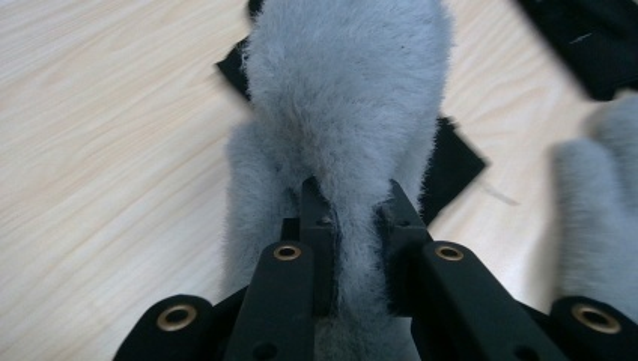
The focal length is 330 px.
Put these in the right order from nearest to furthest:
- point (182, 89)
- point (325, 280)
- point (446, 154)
point (325, 280) → point (446, 154) → point (182, 89)

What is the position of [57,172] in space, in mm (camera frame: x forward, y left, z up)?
(197, 159, 5)

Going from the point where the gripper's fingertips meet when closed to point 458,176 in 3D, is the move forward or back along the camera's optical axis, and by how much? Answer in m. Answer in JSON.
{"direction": "forward", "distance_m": 0.087}

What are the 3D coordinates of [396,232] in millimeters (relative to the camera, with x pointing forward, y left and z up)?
(79, -19, -12)

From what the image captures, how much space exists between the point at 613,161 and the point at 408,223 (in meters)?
0.22

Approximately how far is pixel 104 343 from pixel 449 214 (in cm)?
20.0

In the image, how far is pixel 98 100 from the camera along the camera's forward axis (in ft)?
0.73

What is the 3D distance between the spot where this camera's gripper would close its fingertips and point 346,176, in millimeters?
26

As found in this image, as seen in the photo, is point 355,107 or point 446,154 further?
point 446,154

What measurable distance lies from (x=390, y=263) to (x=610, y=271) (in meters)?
0.18

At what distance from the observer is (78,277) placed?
6.80 inches

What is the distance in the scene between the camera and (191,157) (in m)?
0.21

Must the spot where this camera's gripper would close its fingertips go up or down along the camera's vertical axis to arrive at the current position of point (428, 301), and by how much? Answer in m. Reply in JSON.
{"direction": "down", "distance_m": 0.018}

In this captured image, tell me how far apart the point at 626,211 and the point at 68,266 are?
0.33 metres

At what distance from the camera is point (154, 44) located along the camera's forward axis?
0.811 ft

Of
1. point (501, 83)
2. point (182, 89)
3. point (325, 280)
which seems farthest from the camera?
point (501, 83)

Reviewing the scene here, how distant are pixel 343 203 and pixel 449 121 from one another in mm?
161

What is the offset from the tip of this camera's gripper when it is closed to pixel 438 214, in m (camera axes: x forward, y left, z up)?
(0.078, -0.061, -0.012)

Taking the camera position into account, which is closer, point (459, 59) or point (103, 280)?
point (103, 280)

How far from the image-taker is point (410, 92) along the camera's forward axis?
95 mm

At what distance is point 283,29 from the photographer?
0.349ft

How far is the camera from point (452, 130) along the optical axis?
0.21 m

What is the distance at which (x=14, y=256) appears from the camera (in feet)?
0.58

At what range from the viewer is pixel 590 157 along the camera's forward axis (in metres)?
0.21

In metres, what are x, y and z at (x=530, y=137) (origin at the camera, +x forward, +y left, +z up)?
(0.232, -0.151, 0.031)

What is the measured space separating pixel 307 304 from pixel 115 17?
0.975 feet

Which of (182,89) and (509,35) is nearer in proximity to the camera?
(182,89)
